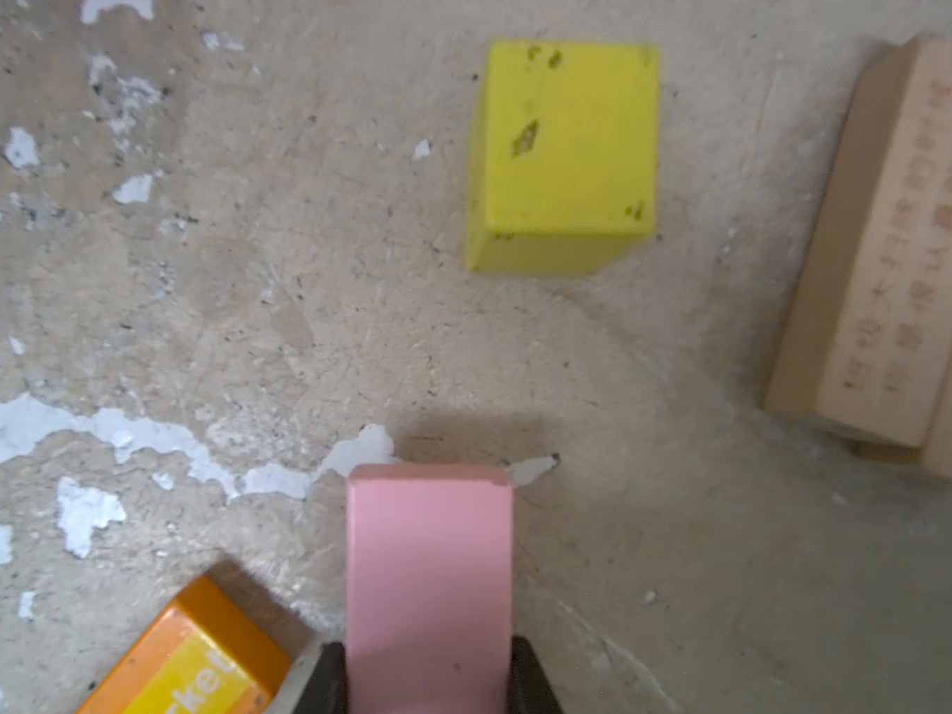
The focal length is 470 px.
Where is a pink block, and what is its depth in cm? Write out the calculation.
Position in the image: (429, 517)
Opposite edges: (345, 643), (509, 647)
Span in the image = sqrt((509 - 345)^2 + (647 - 643)^2) = 164 px
Physical span: about 2.9 cm
Distance = focal length * physical span / span in the image = 470 * 2.9 / 164 = 8.3 cm
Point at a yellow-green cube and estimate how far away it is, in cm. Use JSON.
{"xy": [559, 208], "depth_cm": 7.9}
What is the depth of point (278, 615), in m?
0.109
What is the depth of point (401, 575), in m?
0.084
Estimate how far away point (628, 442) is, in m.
0.109
